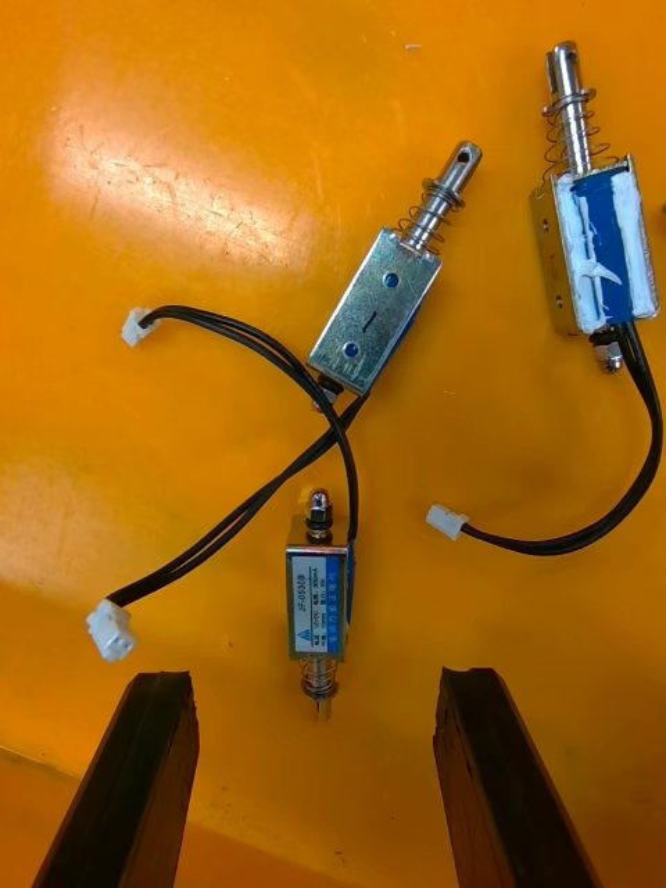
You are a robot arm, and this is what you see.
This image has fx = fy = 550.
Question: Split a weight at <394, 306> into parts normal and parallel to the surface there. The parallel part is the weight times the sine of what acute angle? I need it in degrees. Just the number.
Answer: 3

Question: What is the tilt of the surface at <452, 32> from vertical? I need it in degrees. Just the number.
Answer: 90

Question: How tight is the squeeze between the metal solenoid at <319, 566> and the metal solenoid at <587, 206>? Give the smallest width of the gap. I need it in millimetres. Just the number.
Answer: 60

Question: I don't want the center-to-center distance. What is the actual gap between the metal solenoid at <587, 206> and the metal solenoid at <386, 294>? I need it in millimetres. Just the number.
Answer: 12

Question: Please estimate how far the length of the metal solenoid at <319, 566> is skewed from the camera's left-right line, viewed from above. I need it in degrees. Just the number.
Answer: 90

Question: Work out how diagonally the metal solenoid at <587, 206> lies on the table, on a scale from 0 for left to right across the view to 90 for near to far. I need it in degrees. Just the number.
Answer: 80

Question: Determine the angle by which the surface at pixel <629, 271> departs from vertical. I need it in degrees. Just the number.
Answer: 85

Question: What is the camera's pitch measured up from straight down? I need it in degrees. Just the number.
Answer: 15

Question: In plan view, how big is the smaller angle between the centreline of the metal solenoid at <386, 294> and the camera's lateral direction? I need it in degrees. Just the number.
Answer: 59

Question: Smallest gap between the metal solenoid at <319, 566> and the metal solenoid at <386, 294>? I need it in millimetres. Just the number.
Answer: 21

